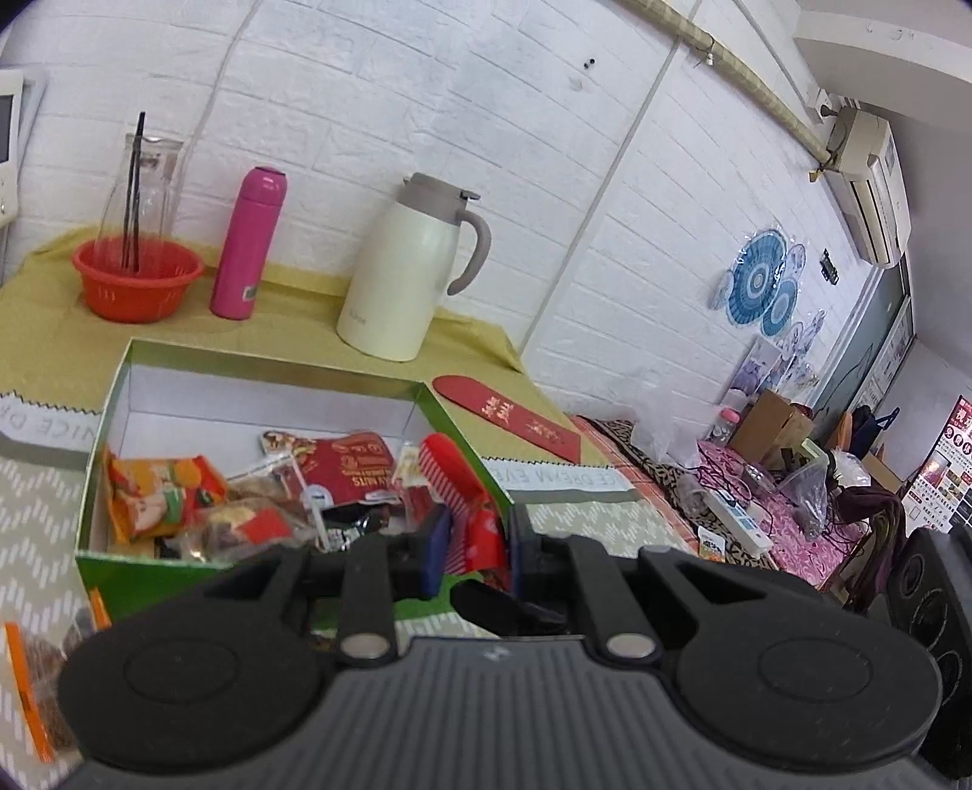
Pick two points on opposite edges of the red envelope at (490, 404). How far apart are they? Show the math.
Physical span ≈ 23.1 cm
Edges: (437, 377), (580, 452)
Span in pixels = √((580 - 437)² + (452 - 377)²) = 161 px
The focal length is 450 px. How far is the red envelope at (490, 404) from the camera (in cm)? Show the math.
Depth = focal length × physical span / span in pixels = 450 × 23.1 / 161 = 64.6 cm
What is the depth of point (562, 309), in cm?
88.9
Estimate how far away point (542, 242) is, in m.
0.789
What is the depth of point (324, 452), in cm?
35.7
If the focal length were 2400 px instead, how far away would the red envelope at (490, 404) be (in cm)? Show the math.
Depth = focal length × physical span / span in pixels = 2400 × 23.1 / 161 = 344.3 cm
